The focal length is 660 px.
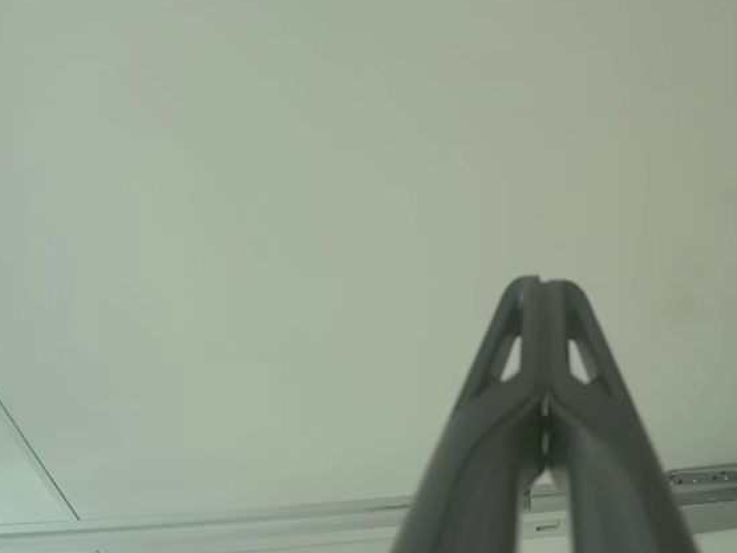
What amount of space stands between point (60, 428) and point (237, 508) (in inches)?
11.84

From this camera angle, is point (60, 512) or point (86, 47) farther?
point (60, 512)

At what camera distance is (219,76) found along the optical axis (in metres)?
0.766

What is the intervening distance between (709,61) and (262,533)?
988 millimetres

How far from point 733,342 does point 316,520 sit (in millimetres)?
736

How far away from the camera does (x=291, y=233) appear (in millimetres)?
872

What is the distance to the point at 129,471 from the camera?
1166 millimetres

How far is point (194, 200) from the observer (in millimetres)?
861

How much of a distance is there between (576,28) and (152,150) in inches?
20.10

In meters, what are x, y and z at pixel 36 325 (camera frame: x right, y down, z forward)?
(-0.438, 0.064, 1.005)

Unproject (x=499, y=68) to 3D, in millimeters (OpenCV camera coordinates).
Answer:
(145, -233, 711)

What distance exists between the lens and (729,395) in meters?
0.945

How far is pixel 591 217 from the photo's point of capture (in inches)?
31.52

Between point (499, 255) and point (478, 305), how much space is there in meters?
0.084

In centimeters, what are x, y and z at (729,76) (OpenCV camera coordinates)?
(41.0, -23.0, 67.2)

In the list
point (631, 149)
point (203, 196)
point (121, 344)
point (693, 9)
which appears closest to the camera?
point (693, 9)

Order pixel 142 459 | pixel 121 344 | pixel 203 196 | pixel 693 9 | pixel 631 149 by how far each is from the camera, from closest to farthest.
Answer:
1. pixel 693 9
2. pixel 631 149
3. pixel 203 196
4. pixel 121 344
5. pixel 142 459

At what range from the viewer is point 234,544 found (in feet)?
3.756

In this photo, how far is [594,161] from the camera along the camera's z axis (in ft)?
2.484

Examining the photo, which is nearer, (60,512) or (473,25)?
(473,25)

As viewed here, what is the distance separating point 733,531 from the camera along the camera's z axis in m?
0.918

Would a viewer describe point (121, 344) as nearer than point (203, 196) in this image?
No

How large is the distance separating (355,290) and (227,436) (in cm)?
35.3
